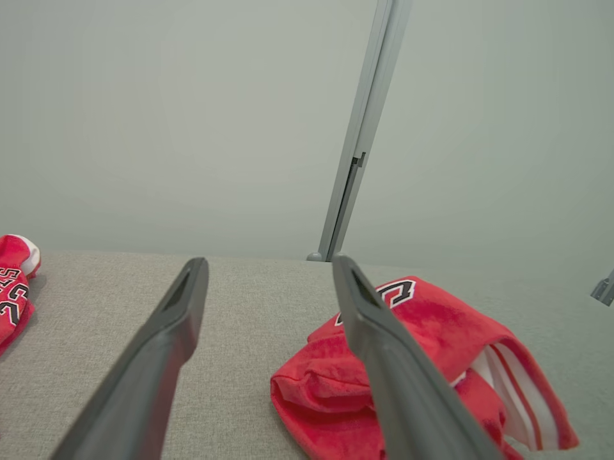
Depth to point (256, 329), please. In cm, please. about 31.9 cm
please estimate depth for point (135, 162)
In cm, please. about 59.4 cm
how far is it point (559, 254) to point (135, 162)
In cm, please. about 114.5 cm
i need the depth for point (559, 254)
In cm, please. about 95.9 cm
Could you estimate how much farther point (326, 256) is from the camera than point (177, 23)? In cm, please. about 30.9 cm
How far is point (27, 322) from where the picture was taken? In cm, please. about 25.8 cm
